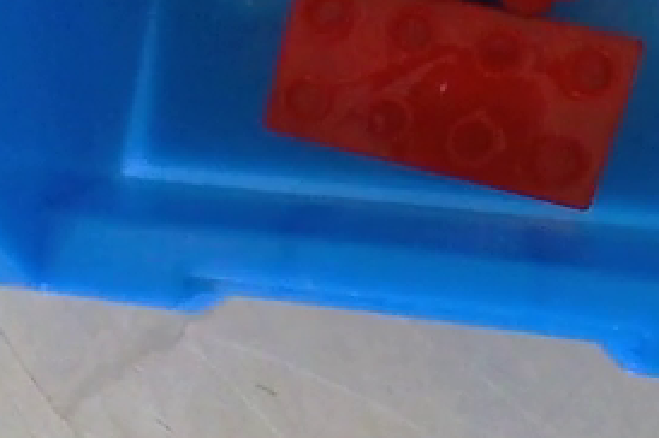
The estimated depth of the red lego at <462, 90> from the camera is 17 centimeters.
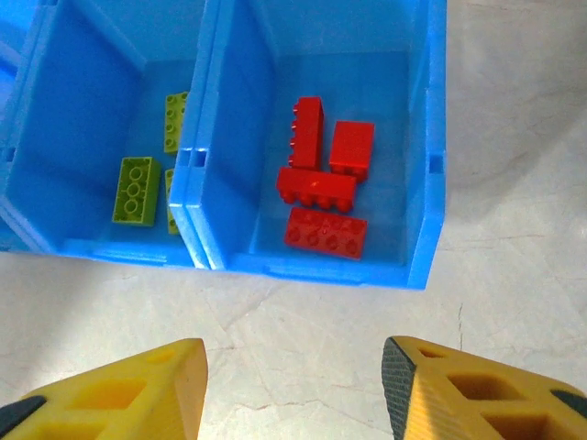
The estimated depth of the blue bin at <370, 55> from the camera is 34 centimeters.
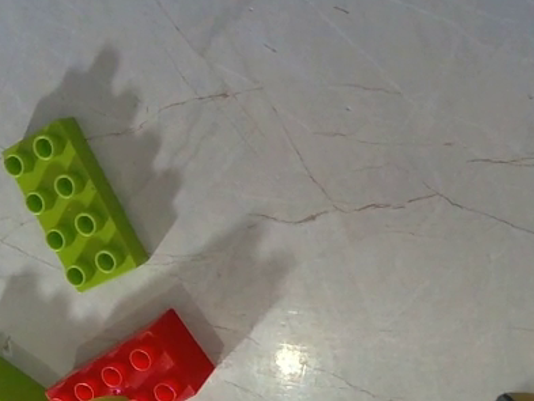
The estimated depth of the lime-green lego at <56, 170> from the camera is 20 centimeters.
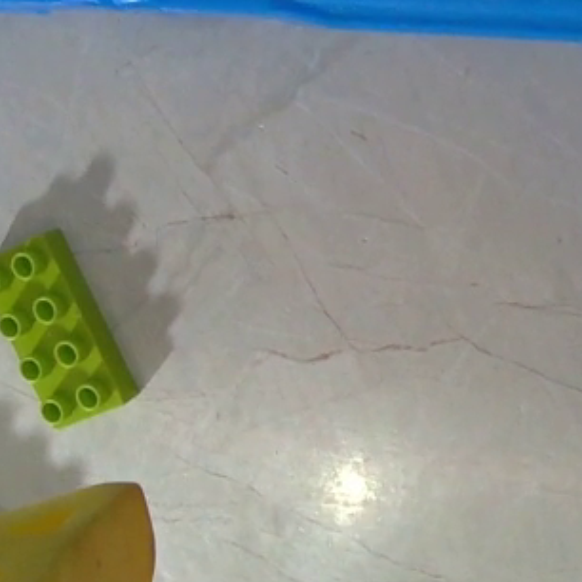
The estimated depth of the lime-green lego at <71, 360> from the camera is 25 centimeters.
